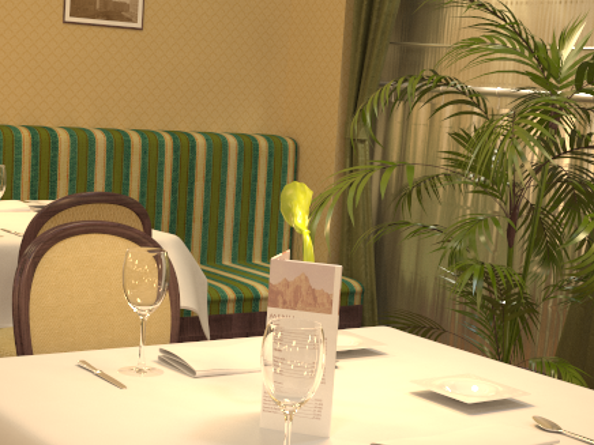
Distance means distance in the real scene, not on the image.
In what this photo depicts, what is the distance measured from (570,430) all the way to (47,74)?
166 inches

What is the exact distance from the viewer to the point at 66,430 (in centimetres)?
183

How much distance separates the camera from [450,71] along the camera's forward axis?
5920 mm

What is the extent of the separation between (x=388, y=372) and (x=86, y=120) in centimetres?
385

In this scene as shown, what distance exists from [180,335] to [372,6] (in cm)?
195

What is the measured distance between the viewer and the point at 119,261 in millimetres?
2851

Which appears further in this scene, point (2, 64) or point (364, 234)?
point (2, 64)

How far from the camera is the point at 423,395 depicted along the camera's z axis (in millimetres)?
2206

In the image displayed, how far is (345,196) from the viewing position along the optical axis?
6240 millimetres

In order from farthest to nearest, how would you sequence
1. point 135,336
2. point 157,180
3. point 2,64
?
point 157,180 → point 2,64 → point 135,336

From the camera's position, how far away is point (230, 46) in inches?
251

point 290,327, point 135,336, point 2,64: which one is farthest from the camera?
point 2,64

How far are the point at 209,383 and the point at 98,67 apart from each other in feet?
13.1

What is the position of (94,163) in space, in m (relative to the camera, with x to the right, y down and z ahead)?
(-0.97, -0.28, 5.78)

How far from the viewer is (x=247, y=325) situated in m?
5.66

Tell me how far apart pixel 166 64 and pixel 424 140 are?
4.47ft

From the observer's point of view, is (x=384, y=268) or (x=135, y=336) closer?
(x=135, y=336)

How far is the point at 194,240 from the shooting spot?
6.18 metres

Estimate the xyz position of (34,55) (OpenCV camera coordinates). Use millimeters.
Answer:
(-1246, -796, 5726)

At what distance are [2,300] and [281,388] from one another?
7.63ft

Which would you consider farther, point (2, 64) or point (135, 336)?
point (2, 64)

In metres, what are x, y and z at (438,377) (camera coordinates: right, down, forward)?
(0.26, 0.29, 2.25)

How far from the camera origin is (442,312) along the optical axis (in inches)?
232
